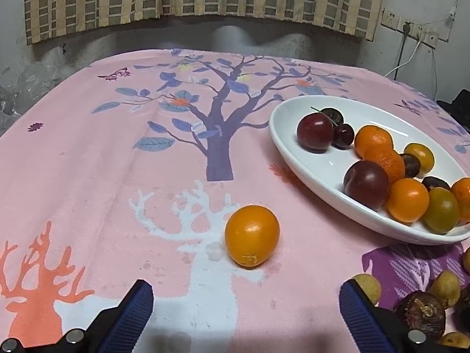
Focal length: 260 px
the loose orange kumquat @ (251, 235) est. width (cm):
3
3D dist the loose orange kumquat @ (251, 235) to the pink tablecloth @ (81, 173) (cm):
17
